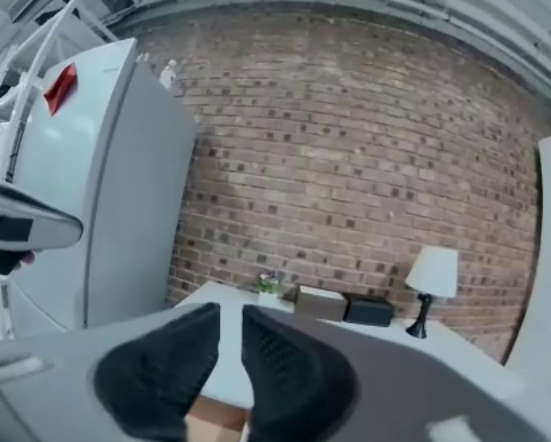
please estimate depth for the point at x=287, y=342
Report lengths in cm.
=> By my estimate, the point at x=287, y=342 is 7.6 centimetres from the camera.
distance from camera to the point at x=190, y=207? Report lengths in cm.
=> The point at x=190, y=207 is at a depth of 96.0 centimetres.
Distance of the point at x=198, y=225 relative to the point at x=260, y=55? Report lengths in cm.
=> The point at x=260, y=55 and the point at x=198, y=225 sit about 102.7 centimetres from each other.
